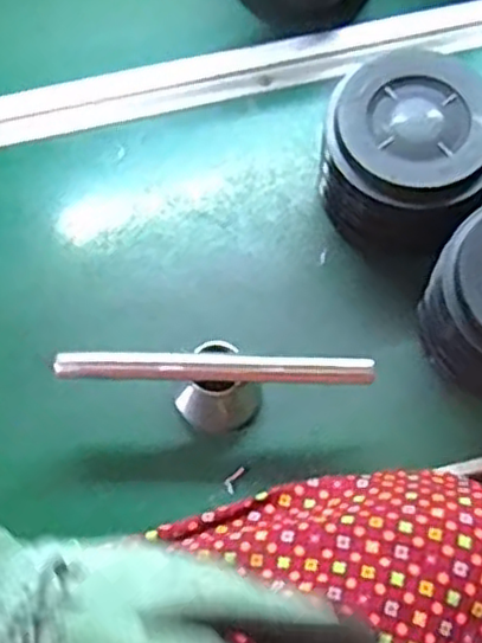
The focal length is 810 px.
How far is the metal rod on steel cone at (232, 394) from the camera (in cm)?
54.4
